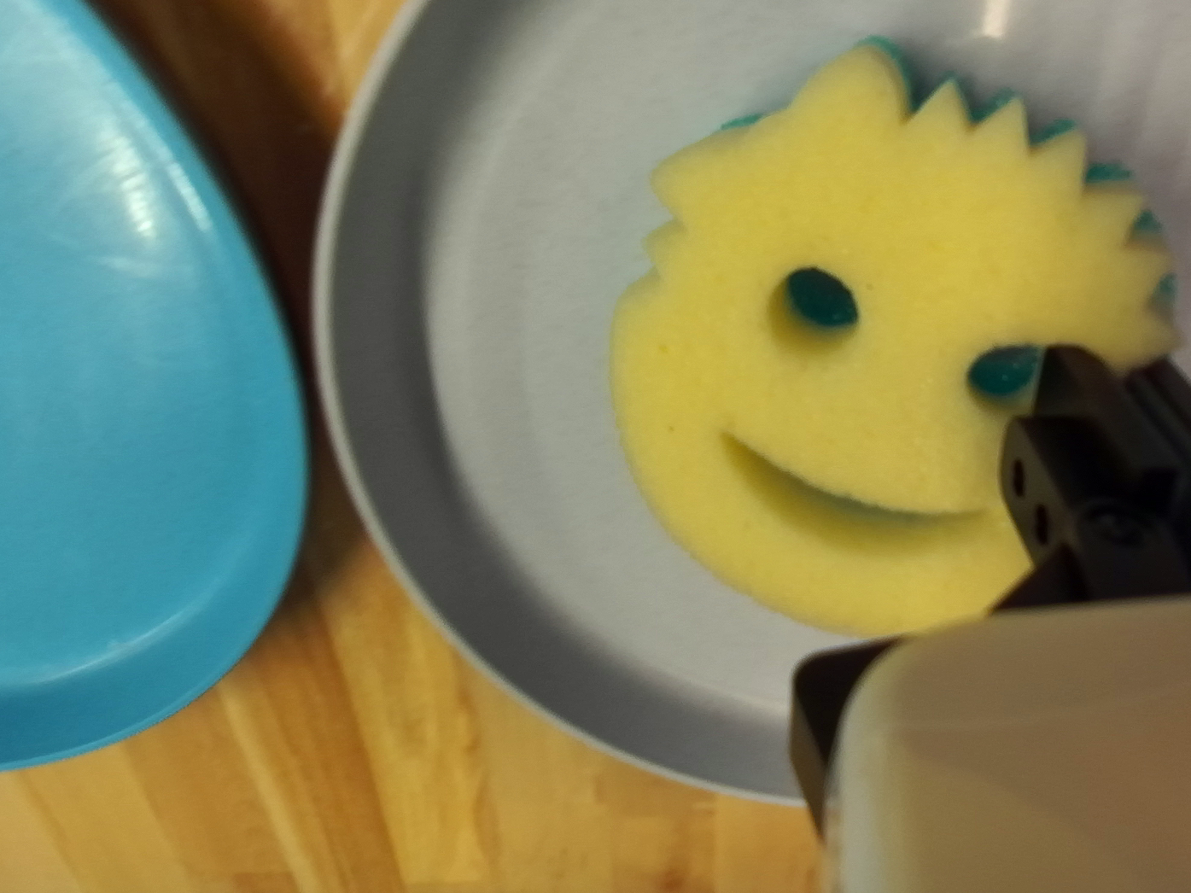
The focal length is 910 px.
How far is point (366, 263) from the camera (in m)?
0.173
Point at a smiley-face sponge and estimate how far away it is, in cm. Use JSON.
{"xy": [891, 248], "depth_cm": 14.9}
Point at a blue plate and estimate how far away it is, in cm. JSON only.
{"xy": [112, 405], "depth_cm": 20.3}
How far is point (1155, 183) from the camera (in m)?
0.185
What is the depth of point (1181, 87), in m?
0.175
